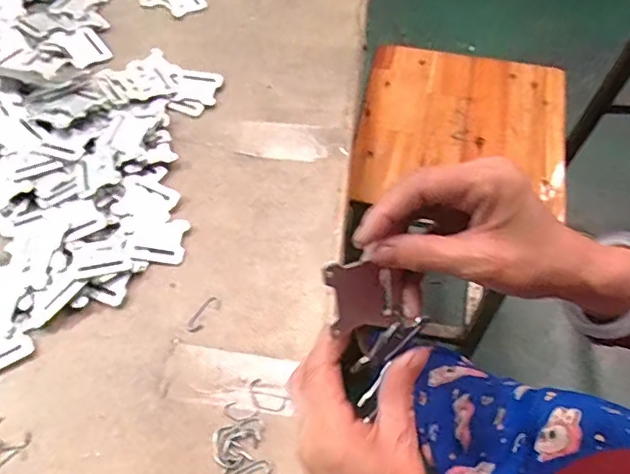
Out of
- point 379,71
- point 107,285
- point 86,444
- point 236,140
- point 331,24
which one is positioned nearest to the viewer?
point 86,444

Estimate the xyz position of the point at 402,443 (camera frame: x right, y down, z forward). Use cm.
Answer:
(4.7, 11.2, 29.3)

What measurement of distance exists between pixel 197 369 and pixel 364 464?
8.69 inches

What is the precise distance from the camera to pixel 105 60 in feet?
2.024

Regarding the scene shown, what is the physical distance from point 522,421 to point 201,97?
1.579 feet

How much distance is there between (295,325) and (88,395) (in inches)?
7.14

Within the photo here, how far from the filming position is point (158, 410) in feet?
1.455

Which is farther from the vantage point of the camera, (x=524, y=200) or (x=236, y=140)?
(x=236, y=140)

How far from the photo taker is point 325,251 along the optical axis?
0.505m

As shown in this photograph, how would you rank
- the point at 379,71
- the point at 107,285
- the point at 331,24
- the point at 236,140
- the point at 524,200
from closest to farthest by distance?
the point at 524,200 < the point at 107,285 < the point at 236,140 < the point at 331,24 < the point at 379,71

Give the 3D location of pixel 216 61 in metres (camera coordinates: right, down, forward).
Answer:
(-0.113, -0.200, 0.613)

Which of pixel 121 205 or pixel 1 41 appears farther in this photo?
pixel 1 41

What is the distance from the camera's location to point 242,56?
0.614m

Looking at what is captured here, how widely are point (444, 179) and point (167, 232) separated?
32.2 centimetres

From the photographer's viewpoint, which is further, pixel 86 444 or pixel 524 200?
pixel 86 444

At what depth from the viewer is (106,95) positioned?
22.40 inches

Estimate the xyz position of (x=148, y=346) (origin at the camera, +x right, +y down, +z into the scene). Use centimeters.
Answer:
(-14.3, 9.4, 46.5)

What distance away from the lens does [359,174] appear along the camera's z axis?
737 millimetres

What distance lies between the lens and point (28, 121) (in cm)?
55.3

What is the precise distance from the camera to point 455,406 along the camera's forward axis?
2.278 feet

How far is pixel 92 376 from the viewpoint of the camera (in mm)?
456

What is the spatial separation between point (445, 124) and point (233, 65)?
336 mm

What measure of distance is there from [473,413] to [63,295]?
1.584 feet
